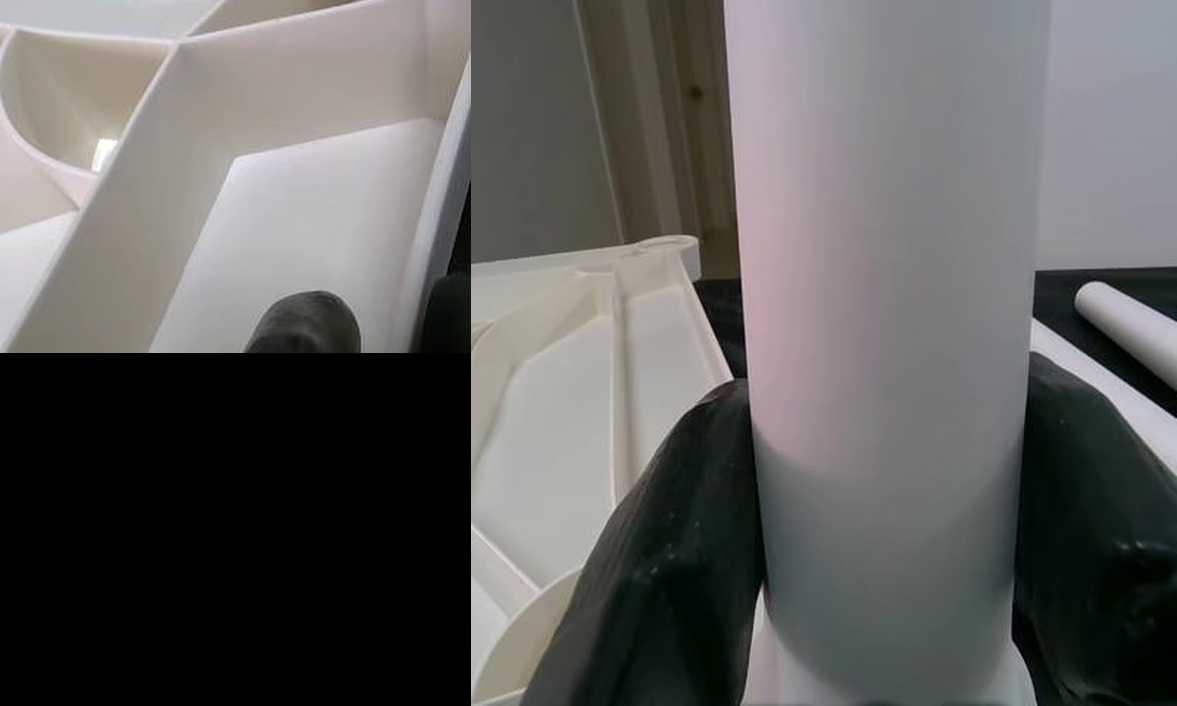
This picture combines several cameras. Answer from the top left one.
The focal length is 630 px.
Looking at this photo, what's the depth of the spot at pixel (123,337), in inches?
5.4in

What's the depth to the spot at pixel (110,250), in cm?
13.3cm

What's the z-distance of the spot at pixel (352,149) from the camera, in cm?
15.5cm

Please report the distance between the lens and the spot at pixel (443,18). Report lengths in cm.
12.3cm

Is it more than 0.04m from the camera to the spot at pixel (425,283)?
Yes

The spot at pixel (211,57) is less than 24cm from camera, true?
Yes

